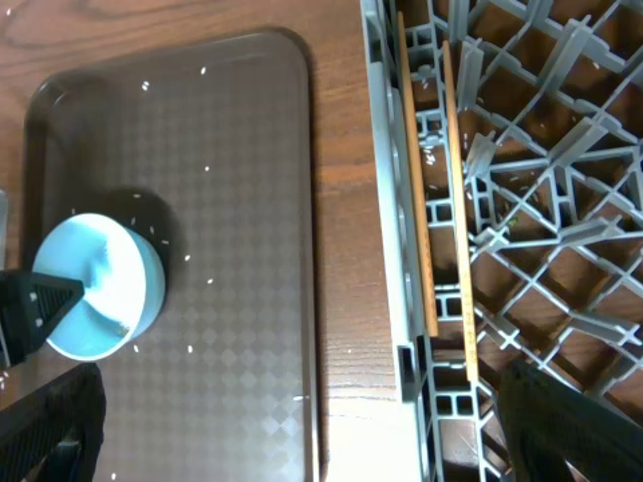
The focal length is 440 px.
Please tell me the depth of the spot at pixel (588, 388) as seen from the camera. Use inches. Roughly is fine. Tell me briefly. Looking through the camera, the spot at pixel (588, 388) is about 12in away.
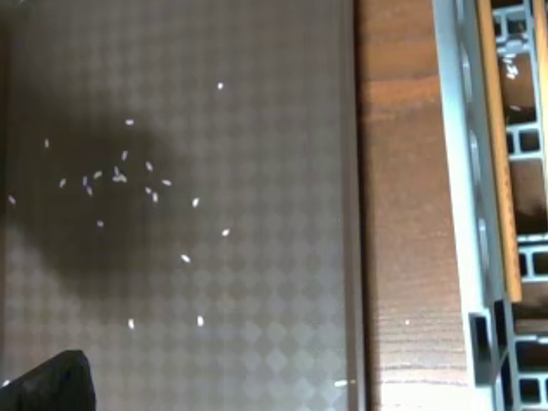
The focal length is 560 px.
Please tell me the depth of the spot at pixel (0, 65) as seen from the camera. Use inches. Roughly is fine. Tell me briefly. Looking through the camera, the spot at pixel (0, 65) is about 18in away.
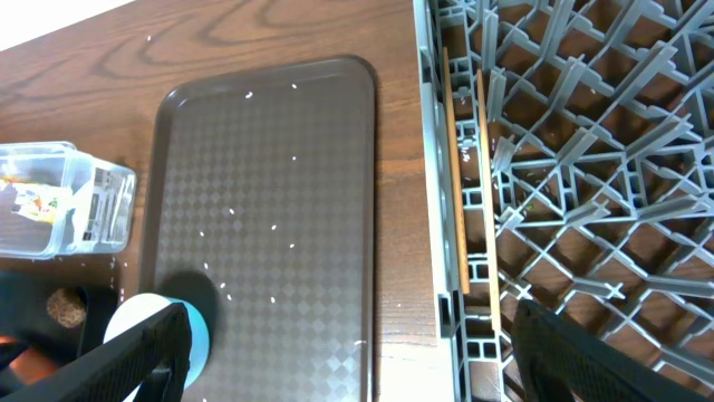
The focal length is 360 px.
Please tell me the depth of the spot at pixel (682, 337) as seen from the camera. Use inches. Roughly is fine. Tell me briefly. Looking through the camera, the spot at pixel (682, 337) is about 11in away.
